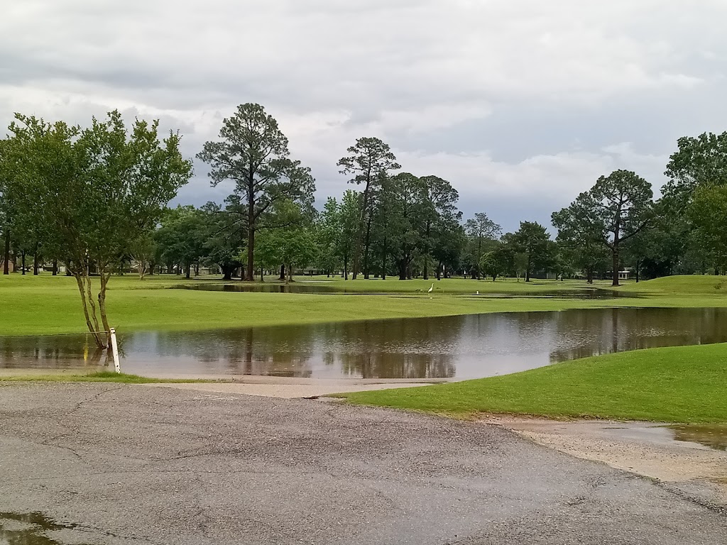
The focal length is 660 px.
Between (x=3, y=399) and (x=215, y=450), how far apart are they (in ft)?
18.4

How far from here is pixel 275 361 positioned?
21.8 metres

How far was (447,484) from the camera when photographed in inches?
295

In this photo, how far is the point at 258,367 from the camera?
20266mm

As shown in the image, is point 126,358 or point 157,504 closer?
point 157,504

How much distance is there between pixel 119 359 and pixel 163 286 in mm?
44640

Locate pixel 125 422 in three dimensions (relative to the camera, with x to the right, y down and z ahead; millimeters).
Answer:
(-3711, 2340, 10234)

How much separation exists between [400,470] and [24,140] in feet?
59.0

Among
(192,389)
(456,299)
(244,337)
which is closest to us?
(192,389)

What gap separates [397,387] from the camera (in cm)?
1683

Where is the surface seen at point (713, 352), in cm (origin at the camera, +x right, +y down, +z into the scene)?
(949, 217, 1783)

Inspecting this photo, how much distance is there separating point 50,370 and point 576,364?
14.9m

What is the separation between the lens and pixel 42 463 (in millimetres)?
7879

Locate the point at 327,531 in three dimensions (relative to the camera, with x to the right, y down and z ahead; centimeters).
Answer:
(-33, 237, 601)

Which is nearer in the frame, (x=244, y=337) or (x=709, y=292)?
(x=244, y=337)

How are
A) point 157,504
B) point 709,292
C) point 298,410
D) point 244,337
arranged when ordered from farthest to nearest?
point 709,292, point 244,337, point 298,410, point 157,504

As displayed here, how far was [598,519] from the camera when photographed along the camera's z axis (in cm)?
646

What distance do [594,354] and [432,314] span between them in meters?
18.6

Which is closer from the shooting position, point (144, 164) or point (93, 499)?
point (93, 499)

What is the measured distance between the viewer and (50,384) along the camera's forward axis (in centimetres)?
1394

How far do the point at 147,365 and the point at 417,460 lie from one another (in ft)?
45.3

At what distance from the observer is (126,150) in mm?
20703

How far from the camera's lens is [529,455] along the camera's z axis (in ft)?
29.2
